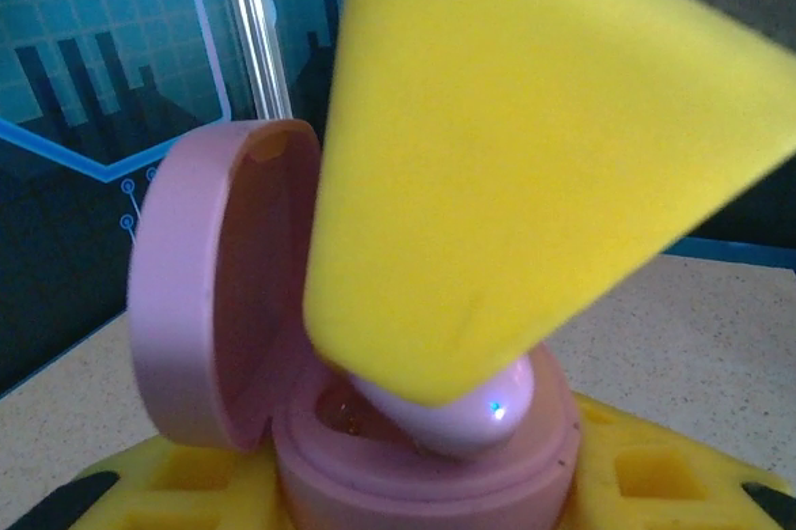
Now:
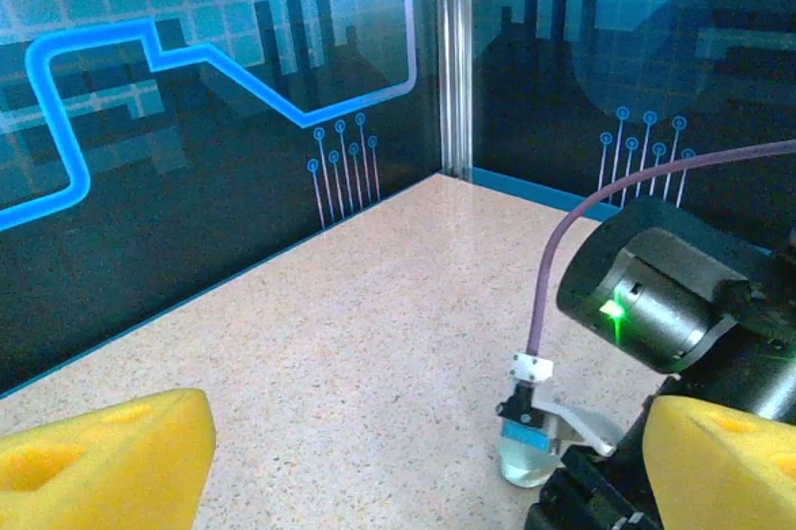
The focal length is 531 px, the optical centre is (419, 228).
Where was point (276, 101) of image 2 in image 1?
[66, 157]
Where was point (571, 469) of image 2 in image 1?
moved
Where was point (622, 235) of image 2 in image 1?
moved
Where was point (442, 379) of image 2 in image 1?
hidden
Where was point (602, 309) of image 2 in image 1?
moved
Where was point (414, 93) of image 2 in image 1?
hidden
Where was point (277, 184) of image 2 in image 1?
[85, 249]
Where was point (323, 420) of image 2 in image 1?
hidden
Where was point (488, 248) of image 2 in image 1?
hidden
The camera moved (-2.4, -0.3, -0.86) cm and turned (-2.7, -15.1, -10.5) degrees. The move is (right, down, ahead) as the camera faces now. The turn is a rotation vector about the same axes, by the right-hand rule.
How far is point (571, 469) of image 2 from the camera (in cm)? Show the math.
In image 1: it moved, so can't triangulate
Estimated depth ≈ 25.4 cm
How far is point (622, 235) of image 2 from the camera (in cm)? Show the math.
In image 1: it moved, so can't triangulate
Estimated depth ≈ 24.3 cm
